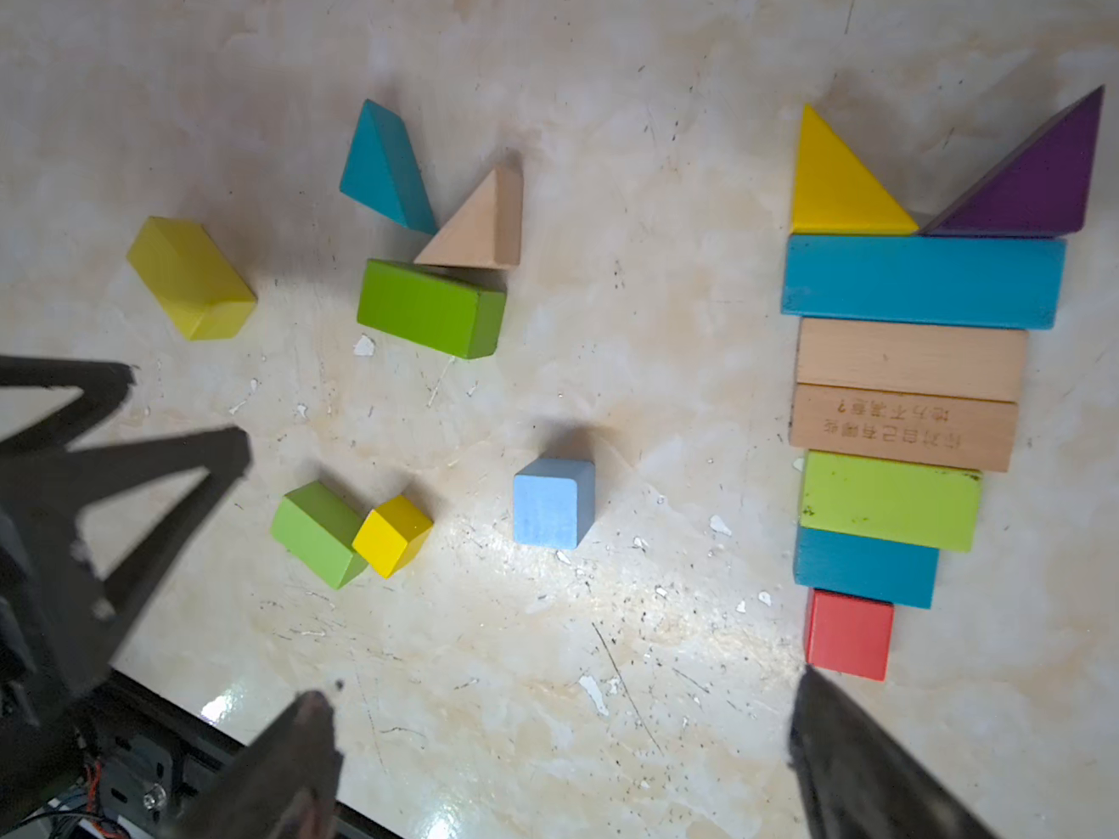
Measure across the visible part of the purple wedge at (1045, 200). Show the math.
True span: about 3.1 cm
Opposite edges: (1007, 156), (1073, 232)
Apparent span = sqrt((1073 - 1007)^2 + (232 - 156)^2) = 101 px
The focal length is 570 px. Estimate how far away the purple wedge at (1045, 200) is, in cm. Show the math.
Depth = focal length * true span / apparent span = 570 * 3.1 / 101 = 17.5 cm
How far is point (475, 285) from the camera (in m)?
0.284
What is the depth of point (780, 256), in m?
0.240
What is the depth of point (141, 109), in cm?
33.4
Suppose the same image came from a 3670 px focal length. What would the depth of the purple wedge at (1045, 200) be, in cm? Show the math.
Depth = focal length * true span / apparent span = 3670 * 3.1 / 101 = 112.6 cm
